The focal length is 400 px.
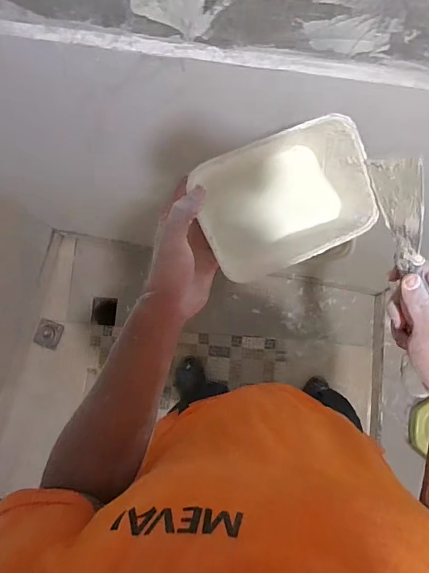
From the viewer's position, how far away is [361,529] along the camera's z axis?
0.882ft

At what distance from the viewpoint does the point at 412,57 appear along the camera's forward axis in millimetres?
418

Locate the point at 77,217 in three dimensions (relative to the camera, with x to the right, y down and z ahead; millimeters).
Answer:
(-541, -270, 1579)

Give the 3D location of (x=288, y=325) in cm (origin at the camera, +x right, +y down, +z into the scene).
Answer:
(27.7, 14.7, 149.8)

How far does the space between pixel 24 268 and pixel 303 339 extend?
1057 millimetres

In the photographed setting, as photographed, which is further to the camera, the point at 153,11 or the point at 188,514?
the point at 153,11

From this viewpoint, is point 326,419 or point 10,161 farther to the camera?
point 10,161

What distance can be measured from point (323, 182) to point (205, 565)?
0.37 meters

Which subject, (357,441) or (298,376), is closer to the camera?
(357,441)

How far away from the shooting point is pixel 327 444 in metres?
0.40

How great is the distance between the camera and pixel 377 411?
1.40 m

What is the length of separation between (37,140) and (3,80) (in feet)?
0.68

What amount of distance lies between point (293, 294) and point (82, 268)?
851 millimetres

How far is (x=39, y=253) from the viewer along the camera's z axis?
150.0 cm

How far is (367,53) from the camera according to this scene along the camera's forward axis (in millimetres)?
422

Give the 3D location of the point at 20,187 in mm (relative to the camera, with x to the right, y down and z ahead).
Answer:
(-658, -336, 1360)

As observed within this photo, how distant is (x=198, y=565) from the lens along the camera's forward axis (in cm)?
22.9

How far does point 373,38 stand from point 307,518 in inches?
17.25

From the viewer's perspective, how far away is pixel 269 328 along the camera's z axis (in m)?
1.51

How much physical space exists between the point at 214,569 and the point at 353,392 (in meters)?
1.33

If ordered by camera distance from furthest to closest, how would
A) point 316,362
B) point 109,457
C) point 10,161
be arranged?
point 316,362 > point 10,161 > point 109,457

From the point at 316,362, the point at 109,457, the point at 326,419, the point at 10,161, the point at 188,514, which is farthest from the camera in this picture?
the point at 316,362

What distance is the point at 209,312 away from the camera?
1499 mm
